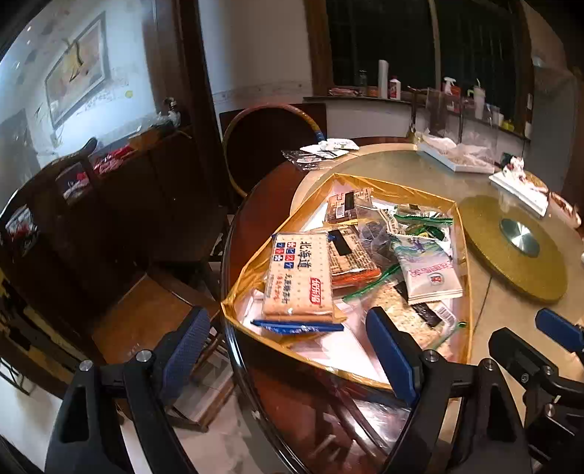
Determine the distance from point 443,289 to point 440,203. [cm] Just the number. 19.9
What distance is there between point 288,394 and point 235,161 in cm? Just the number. 168.2
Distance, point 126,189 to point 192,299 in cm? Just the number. 50.8
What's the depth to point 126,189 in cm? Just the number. 68.0
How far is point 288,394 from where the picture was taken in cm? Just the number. 17.2
